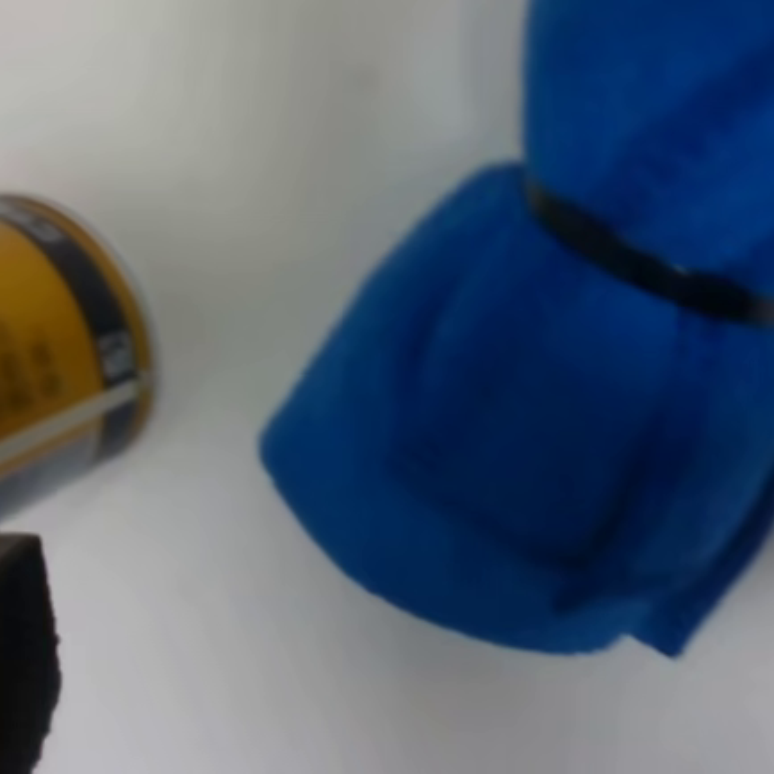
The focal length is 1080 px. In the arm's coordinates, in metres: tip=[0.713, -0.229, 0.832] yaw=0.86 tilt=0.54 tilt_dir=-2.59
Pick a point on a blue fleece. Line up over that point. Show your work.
Blue fleece: at (541, 453)
Where the gripper would land: (603, 504)
Gap right in the picture ≈ -0.008 m
Gap up in the picture ≈ 0.006 m
Picture right, in the arm's axes = (cos(yaw), sin(yaw)) = (cos(0.86), sin(0.86)) = (0.652, 0.758)
Picture up, in the arm's axes = (-sin(yaw), cos(yaw)) = (-0.758, 0.652)
Move = gap right × picture right + gap up × picture up = -0.008 × (0.652, 0.758) + 0.006 × (-0.758, 0.652) = (-0.010, -0.002) m
Goal = tip + move = (0.713, -0.229) + (-0.010, -0.002) = (0.703, -0.231) m
Distance to move = √((-0.010)² + (-0.002)²) = 0.010 m
Already lined up (within 0.02 m)? 0.010 < 0.02, so yes
